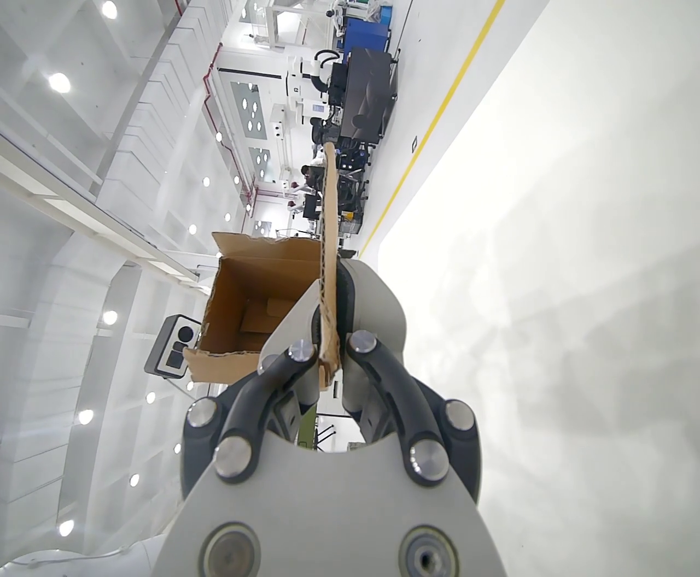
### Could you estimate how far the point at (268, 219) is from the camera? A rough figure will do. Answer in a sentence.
That's 7.5 meters.

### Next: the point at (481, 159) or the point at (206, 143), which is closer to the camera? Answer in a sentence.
That's the point at (481, 159).

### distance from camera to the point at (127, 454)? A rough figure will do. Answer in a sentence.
The camera is 4.2 meters from the point at (127, 454).

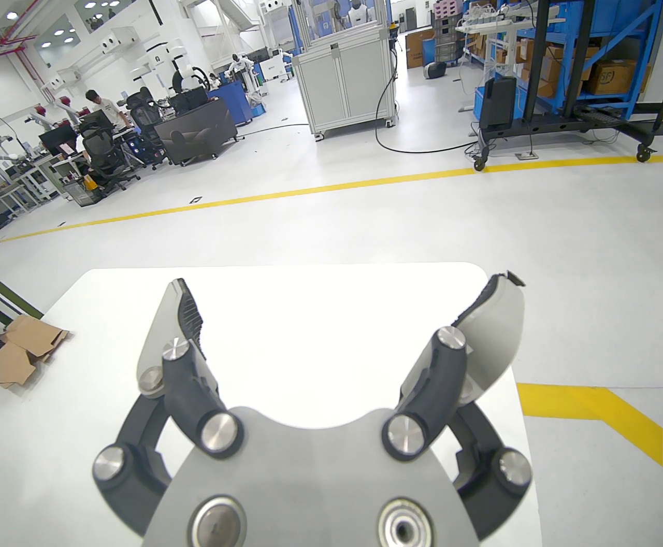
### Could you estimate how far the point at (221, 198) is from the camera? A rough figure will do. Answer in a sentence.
That's 2.4 meters.

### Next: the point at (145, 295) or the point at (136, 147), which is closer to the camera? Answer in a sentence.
That's the point at (145, 295).

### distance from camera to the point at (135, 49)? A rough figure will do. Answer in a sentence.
The camera is 5.2 meters from the point at (135, 49).

